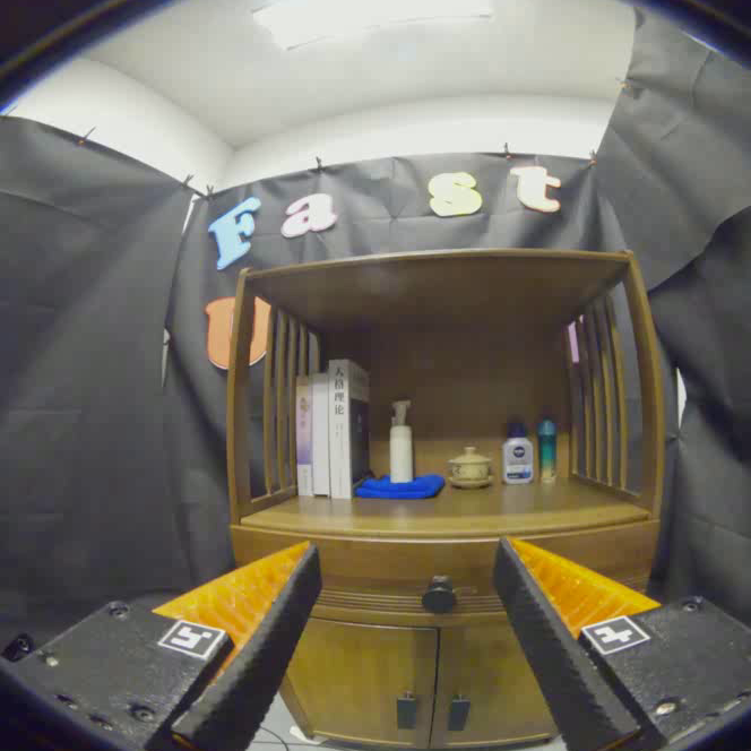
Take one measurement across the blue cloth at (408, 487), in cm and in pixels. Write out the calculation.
Actual size ≈ 15.2 cm
Edge pixels: (355, 490), (442, 486)
Size in the image = √((442 − 355)² + (490 − 486)²) = 87 px
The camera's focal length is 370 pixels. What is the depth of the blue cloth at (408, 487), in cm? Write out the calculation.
Distance from the camera = focal length × actual size / size in the image = 370 × 15.2 / 87 = 64.6 cm
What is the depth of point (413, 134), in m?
1.468
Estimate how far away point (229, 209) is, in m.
1.316
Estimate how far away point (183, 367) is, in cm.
112.5
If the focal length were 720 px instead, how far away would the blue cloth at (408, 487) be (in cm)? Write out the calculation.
Distance from the camera = focal length × actual size / size in the image = 720 × 15.2 / 87 = 125.8 cm
